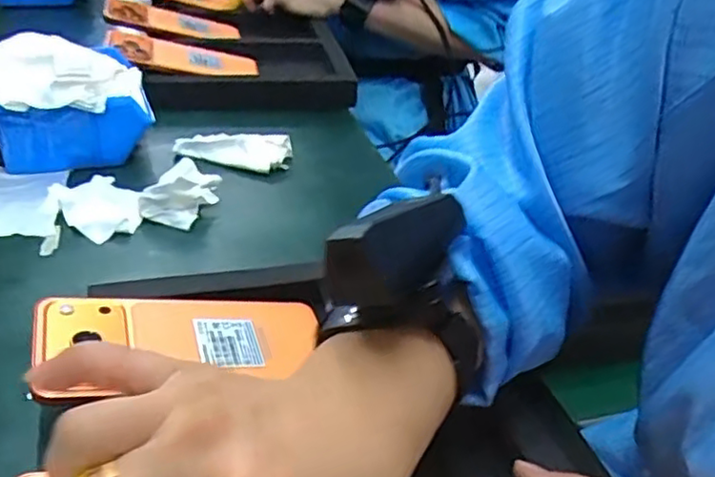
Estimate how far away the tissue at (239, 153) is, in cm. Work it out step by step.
Opposite edges: (173, 153), (292, 154)
Actual size ~ 10.7 cm
Apparent size = sqrt((292 - 173)**2 + (154 - 153)**2) = 119 px
Focal length ~ 650 px
Distance from the camera = focal length * actual size / apparent size = 650 * 10.7 / 119 = 58.4 cm
